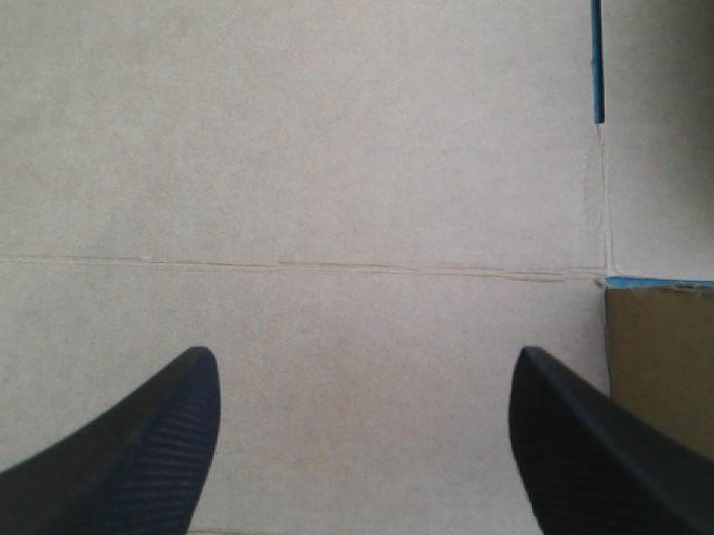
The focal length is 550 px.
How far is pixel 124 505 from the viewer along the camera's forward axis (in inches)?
3.06

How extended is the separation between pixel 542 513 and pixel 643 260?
13.8 cm

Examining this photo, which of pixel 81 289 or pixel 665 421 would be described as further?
pixel 81 289

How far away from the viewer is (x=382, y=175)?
0.740 ft

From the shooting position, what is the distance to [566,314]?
21.1 cm

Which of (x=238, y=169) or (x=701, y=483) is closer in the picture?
(x=701, y=483)

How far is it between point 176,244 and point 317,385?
0.266 feet

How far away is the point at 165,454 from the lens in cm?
9.3

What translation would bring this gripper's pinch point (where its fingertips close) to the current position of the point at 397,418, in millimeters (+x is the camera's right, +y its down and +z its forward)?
(14, 35, 86)

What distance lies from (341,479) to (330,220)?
0.099 meters

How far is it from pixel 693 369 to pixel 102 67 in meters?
0.250

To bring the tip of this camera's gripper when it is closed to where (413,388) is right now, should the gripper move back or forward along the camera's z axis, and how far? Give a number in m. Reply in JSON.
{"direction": "forward", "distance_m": 0.088}

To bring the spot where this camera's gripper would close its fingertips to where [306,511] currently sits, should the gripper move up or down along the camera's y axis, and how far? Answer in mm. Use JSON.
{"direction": "down", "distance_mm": 68}

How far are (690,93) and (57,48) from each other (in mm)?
267

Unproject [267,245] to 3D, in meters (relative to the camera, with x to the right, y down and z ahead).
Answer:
(-0.036, 0.002, 0.224)

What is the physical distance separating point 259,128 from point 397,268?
83mm

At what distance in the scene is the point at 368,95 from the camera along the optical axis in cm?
23.2

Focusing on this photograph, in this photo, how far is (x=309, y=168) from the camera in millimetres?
228

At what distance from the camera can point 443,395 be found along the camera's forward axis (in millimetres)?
209

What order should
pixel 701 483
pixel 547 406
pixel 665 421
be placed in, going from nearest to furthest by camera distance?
1. pixel 701 483
2. pixel 547 406
3. pixel 665 421

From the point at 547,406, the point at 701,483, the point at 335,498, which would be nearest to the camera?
the point at 701,483

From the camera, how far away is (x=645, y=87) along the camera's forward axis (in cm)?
22.3

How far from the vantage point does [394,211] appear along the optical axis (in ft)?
0.730

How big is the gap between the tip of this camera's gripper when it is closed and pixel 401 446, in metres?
0.097

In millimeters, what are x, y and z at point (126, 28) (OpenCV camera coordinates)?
(-101, -94, 246)

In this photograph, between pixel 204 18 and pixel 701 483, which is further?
pixel 204 18

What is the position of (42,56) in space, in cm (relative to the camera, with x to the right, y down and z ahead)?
(-13.8, -8.2, 24.6)
